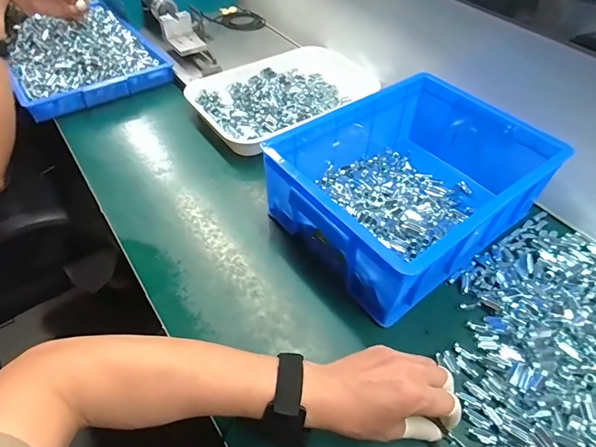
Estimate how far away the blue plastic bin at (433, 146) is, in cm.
55.0
